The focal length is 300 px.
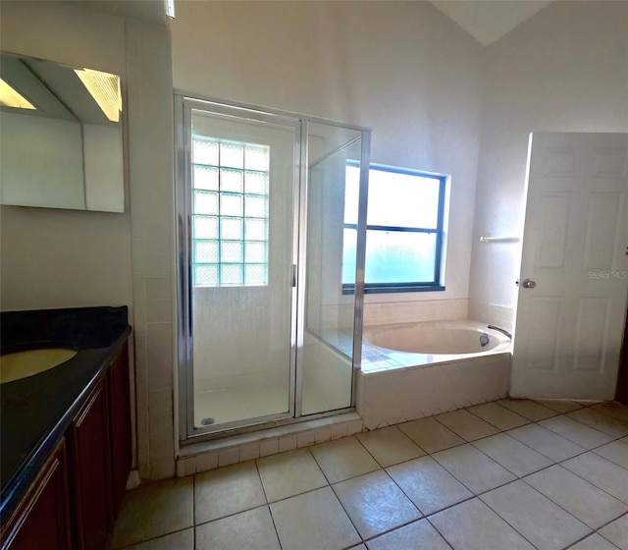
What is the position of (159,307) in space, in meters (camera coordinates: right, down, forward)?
(-0.72, 0.15, 1.39)

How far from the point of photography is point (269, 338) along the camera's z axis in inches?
91.1

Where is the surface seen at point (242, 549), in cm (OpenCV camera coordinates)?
(-28, 106, 116)

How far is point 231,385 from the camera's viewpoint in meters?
2.28

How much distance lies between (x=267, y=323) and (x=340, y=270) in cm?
71

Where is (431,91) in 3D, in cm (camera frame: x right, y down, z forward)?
(110, -172, 282)

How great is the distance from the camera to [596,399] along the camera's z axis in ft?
7.81

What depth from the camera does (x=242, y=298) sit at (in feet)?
7.48

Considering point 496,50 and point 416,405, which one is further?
point 496,50

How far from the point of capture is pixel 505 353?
93.0 inches

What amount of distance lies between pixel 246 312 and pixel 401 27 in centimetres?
279

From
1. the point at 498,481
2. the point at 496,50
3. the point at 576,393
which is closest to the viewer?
the point at 498,481

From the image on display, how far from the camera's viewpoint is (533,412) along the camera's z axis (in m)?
2.21

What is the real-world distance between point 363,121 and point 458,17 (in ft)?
4.58

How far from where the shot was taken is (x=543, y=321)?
2.35 meters

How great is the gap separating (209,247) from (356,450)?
5.29 feet

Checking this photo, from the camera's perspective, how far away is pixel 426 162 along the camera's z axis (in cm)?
289

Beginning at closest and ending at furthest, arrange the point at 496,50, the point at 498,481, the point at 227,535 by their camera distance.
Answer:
the point at 227,535 → the point at 498,481 → the point at 496,50

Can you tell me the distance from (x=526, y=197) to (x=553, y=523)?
201cm

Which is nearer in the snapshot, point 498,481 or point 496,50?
point 498,481

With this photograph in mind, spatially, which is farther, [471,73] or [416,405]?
[471,73]

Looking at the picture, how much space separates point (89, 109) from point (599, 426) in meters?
3.38

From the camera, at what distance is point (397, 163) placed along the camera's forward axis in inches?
109
